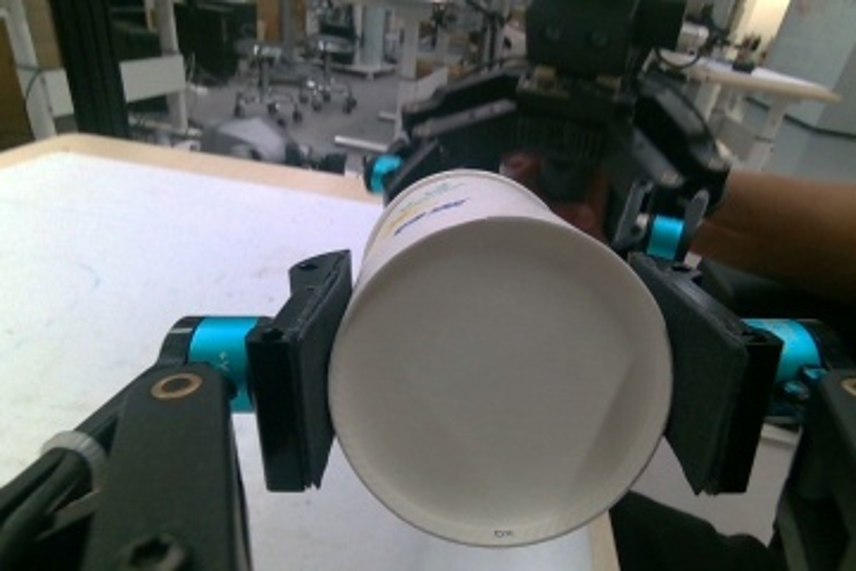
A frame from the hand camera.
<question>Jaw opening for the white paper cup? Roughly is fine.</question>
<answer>56 mm</answer>
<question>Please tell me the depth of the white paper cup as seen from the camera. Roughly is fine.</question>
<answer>85 mm</answer>
